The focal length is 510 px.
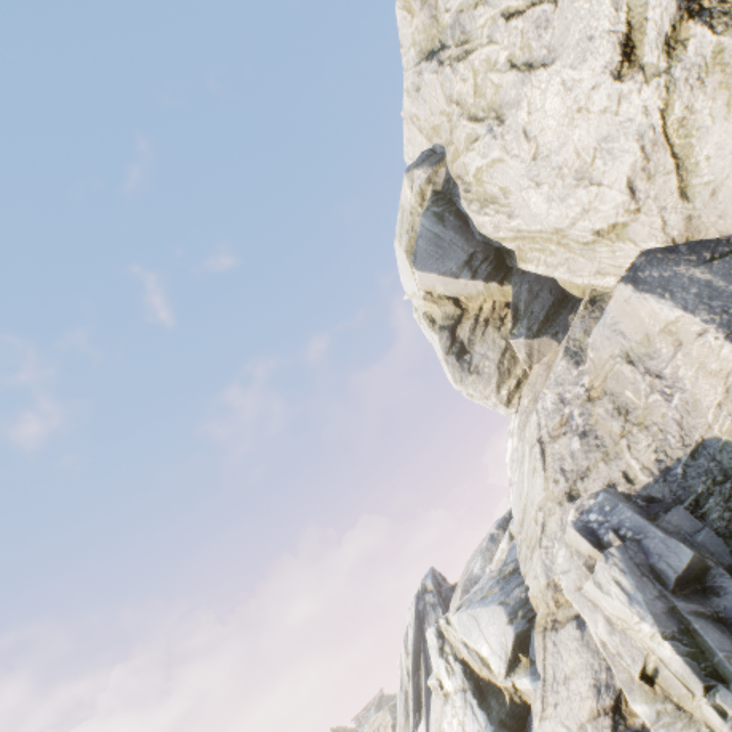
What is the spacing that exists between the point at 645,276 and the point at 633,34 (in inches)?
173

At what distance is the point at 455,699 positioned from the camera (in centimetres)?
1286

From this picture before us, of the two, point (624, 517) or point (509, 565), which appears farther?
point (509, 565)

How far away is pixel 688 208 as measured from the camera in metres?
9.82

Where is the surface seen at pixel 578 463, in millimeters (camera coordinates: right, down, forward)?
(5053, 2313, 11583)

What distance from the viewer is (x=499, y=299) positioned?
17.6 meters

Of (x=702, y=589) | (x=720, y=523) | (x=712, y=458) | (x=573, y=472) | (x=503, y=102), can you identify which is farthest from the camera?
(x=503, y=102)

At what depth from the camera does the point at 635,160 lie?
10.0m

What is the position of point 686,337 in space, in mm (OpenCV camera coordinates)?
(5795, -505, 8780)

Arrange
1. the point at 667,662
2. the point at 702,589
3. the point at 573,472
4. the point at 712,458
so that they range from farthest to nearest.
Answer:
the point at 573,472 → the point at 712,458 → the point at 702,589 → the point at 667,662

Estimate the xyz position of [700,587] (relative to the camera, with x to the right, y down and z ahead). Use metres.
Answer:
(4.87, 3.22, 6.88)

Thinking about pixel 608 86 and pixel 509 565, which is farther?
pixel 509 565

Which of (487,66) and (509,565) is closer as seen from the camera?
(487,66)

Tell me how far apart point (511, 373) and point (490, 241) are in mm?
4899

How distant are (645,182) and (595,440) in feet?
18.3

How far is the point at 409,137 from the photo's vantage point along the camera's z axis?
791 inches

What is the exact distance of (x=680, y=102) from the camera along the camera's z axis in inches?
347

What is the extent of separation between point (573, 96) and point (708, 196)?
11.3 feet

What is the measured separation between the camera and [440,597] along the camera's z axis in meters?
20.0

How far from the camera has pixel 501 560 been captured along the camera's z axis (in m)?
16.1

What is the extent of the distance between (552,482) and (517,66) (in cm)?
982

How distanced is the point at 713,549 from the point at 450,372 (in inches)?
501

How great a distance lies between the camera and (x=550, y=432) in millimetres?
13183
